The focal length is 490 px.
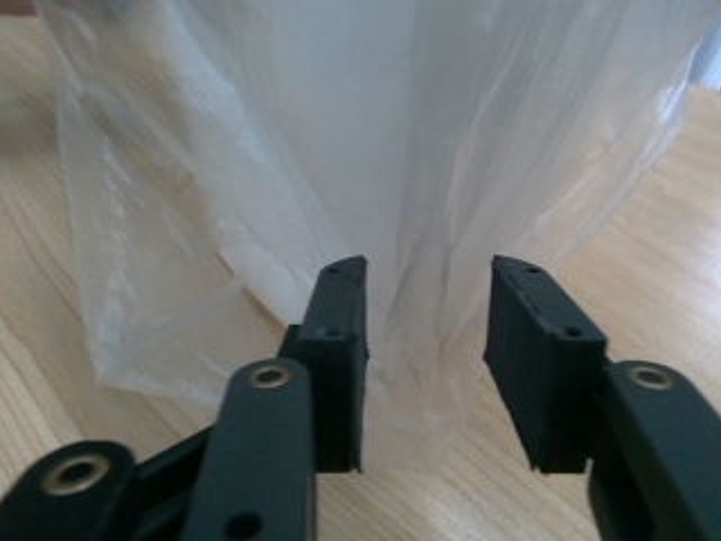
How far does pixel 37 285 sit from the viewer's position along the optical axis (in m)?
0.188

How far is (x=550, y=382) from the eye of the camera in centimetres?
7.3

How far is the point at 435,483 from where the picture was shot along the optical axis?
5.48 inches

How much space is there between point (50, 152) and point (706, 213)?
350 millimetres

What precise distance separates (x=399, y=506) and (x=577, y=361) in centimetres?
8.3

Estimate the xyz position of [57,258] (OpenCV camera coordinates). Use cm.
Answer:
(-12.0, -0.5, 20.0)

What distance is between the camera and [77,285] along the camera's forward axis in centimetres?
18.9

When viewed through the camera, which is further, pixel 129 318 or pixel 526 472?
pixel 129 318

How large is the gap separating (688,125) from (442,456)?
0.337 meters

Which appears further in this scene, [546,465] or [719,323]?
[719,323]

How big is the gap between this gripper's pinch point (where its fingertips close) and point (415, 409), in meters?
0.054

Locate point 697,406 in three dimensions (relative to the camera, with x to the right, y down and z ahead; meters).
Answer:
(0.043, 0.017, 0.060)

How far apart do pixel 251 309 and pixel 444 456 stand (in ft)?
0.289

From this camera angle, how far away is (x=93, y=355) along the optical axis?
16.6 cm

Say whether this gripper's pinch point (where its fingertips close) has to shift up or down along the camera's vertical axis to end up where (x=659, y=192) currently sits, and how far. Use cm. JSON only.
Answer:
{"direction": "up", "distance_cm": 5.1}

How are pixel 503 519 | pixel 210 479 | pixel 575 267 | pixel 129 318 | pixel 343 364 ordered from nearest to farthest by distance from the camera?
pixel 210 479 → pixel 343 364 → pixel 503 519 → pixel 129 318 → pixel 575 267

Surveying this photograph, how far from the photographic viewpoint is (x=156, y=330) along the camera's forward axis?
176 mm

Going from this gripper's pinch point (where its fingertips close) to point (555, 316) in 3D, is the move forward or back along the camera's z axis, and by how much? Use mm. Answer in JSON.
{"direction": "back", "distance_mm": 34}

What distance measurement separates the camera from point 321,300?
8.6 centimetres

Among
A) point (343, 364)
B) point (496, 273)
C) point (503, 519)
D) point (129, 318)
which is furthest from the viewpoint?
point (129, 318)

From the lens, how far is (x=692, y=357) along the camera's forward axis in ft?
0.586

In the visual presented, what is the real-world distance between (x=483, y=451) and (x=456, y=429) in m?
0.010

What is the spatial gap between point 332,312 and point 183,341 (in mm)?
109

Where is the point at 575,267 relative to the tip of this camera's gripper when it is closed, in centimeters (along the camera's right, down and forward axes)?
(8.2, -0.8, 10.3)

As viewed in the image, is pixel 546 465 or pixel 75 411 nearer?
pixel 546 465

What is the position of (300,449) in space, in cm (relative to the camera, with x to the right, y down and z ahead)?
(-0.7, 2.0, 5.5)

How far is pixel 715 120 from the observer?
1.161ft
